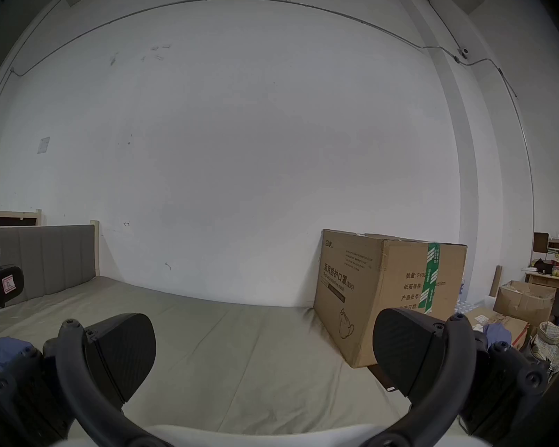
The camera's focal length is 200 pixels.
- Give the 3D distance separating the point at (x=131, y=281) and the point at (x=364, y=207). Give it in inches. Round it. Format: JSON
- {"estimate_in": 64}
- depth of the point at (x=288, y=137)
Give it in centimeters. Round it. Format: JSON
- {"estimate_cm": 114}
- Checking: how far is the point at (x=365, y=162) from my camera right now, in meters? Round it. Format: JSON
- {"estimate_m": 1.19}
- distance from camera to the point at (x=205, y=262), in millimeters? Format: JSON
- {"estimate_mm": 1105}
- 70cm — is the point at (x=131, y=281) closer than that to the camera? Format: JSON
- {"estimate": false}
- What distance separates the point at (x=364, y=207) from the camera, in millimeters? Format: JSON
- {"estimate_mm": 1202}
